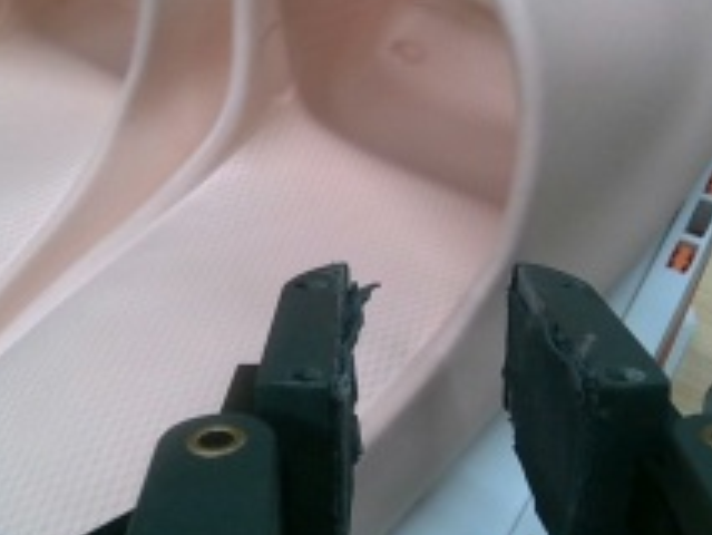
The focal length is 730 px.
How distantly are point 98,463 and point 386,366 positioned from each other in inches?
2.24

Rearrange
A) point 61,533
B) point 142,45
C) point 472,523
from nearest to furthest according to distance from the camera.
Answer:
point 61,533 < point 472,523 < point 142,45

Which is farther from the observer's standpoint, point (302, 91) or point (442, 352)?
point (302, 91)

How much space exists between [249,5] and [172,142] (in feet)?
0.132

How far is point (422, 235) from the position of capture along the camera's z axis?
0.161m

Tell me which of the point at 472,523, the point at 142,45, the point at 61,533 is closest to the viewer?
the point at 61,533

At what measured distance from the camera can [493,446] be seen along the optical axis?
150mm

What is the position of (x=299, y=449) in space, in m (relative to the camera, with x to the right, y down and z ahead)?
(-0.006, 0.019, 0.075)

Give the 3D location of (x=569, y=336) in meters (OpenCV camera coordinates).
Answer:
(0.024, 0.008, 0.082)

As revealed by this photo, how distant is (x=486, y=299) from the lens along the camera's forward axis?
0.438ft

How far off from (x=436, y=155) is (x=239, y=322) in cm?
6.4

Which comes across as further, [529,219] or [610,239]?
[610,239]

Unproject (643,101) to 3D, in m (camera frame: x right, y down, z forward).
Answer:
(0.061, -0.035, 0.153)

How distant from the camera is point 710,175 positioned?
18.1cm

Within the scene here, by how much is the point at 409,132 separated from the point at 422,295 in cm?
5.2

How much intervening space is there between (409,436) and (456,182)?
66 millimetres

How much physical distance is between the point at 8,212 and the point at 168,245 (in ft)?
0.167

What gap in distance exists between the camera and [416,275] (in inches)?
6.05

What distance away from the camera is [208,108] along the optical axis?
0.626 feet

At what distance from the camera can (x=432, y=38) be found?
7.73 inches

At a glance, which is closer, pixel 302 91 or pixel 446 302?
pixel 446 302

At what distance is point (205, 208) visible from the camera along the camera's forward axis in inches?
6.80

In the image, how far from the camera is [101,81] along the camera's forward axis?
0.721ft
